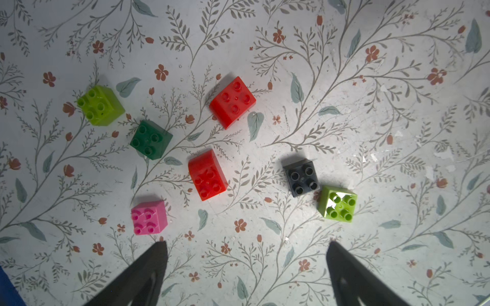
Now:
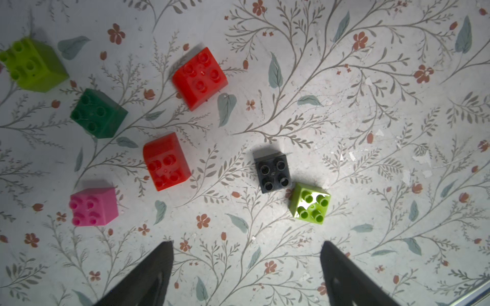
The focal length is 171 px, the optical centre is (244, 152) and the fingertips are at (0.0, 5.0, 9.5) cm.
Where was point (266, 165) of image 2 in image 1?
[295, 172]
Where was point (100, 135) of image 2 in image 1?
[154, 157]
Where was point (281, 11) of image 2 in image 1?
[298, 36]
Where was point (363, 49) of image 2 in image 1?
[376, 60]
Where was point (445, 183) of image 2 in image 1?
[470, 177]
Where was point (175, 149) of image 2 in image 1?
[213, 163]
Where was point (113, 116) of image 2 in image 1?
[162, 141]
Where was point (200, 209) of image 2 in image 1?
[237, 215]
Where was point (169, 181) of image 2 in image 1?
[211, 192]
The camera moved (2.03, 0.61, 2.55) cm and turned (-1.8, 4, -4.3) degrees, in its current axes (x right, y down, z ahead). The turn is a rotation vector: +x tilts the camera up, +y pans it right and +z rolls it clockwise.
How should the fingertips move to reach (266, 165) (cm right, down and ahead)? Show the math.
Match in image 1: (295, 172)
Lens distortion: small
Without the rotation = (295, 172) rotated by (1.8, -4, 4.3) degrees = (281, 170)
Shift in x = 281 - 266 = 15 px
Pixels from centre = 281 - 244 = 37 px
Depth = (focal length · move right - pixels from centre · move ahead) / shift = (171 · 2.03 - 37 · 2.55) / 15 = (347.13 - 94.35) / 15 = 252.78 / 15 = 16.9 cm
Right of the camera = (x - centre x) · depth / focal length = (266 - 244) · 16.9 / 171 = 2.2 cm
Down from the camera = (y - centre y) · depth / focal length = (165 - 152) · 16.9 / 171 = 1.3 cm
From the fingertips = (right, down, depth) - fingertips = (2.2, 1.3, 16.9) - (0.0, 5.0, 9.5) = (2.2, -3.7, 7.4) cm
Between the fingers? no
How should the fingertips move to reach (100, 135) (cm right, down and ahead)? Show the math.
Match in image 1: (154, 157)
Lens distortion: small
Without the rotation = (154, 157) rotated by (1.8, -4, 4.3) degrees = (138, 144)
Shift in x = 138 - 100 = 38 px
Pixels from centre = 138 - 244 = -106 px
Depth = (focal length · move right - pixels from centre · move ahead) / shift = (171 · 2.03 - (-106) · 2.55) / 38 = (347.13 - (-270.3)) / 38 = 617.43 / 38 = 16.2 cm
Right of the camera = (x - centre x) · depth / focal length = (100 - 244) · 16.2 / 171 = -13.6 cm
Down from the camera = (y - centre y) · depth / focal length = (135 - 152) · 16.2 / 171 = -1.6 cm
From the fingertips = (right, down, depth) - fingertips = (-13.6, -1.6, 16.2) - (0.0, 5.0, 9.5) = (-13.6, -6.6, 6.7) cm
Between the fingers? no
